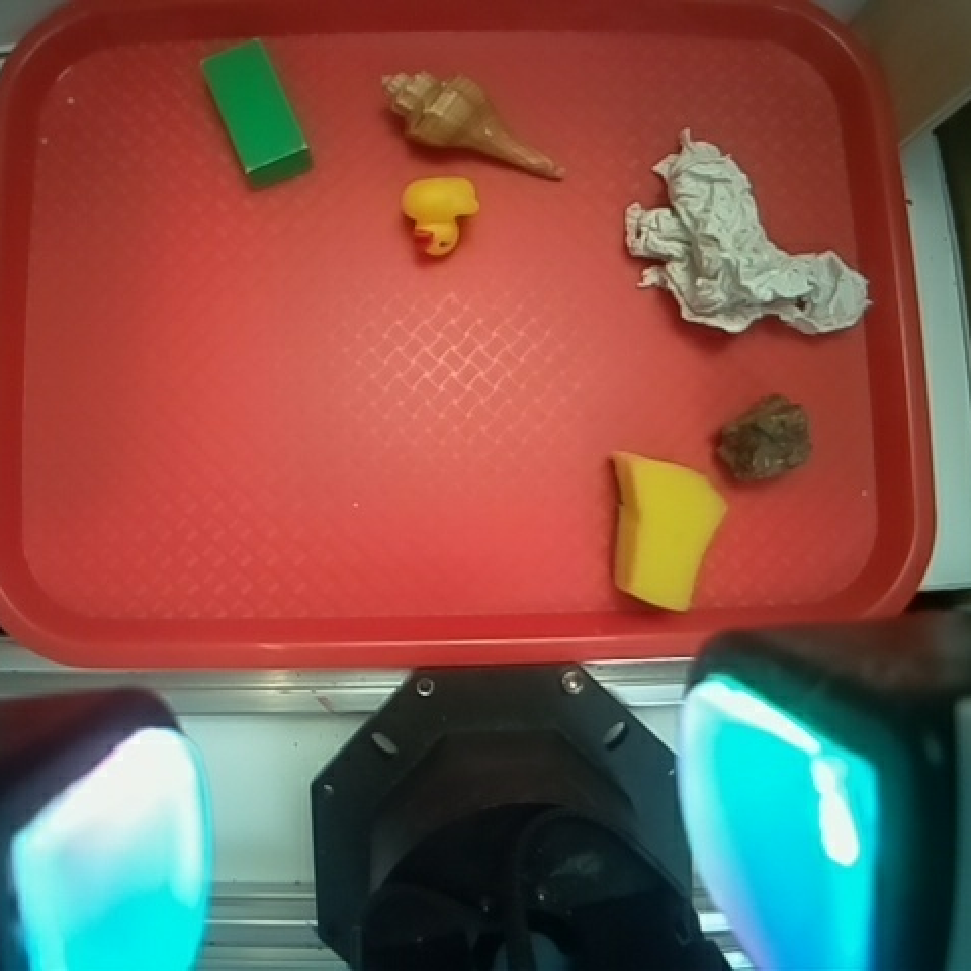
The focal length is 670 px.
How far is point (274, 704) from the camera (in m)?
0.28
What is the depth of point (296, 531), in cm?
28.1
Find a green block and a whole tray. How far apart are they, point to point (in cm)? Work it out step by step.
Green block: pixel (257, 114), depth ≈ 28.1 cm
Whole tray: pixel (33, 403), depth ≈ 27.9 cm
Gap across the image ≈ 15.8 cm
Depth gap = 28.1 − 27.9 = 0.2 cm
Total distance = √(gap across the image² + depth gap²) = √(15.8² + 0.2²) = 15.8 cm
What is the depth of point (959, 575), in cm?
29.6
